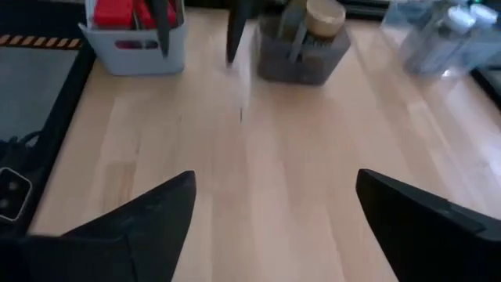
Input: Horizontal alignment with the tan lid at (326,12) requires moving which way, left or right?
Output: right
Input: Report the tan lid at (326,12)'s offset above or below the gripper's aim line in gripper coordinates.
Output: up 103 mm
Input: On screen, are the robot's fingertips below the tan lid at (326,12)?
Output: yes
